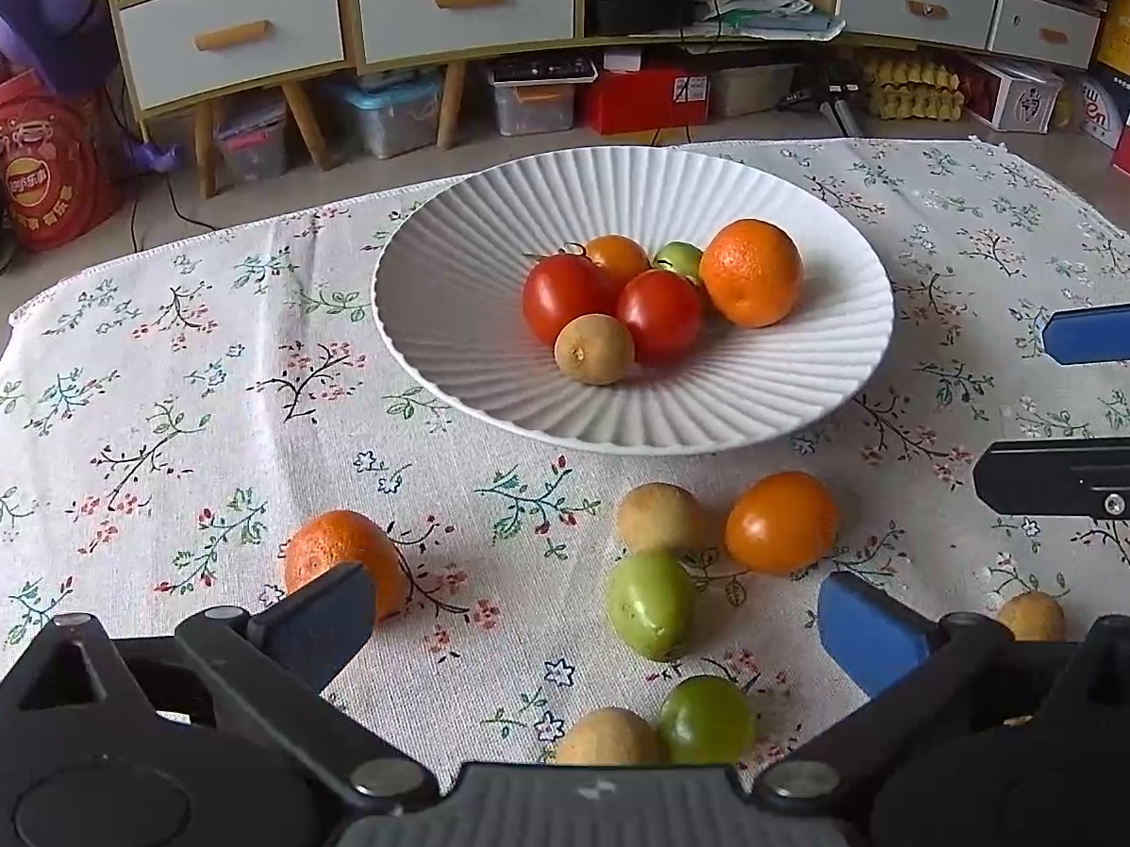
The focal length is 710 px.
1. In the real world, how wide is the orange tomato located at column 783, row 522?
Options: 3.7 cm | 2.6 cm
3.7 cm
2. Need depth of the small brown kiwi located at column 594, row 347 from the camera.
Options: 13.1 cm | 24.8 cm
24.8 cm
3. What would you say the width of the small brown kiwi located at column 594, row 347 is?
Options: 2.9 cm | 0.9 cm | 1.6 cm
2.9 cm
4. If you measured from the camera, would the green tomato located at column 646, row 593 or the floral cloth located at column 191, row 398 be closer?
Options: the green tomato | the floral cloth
the green tomato
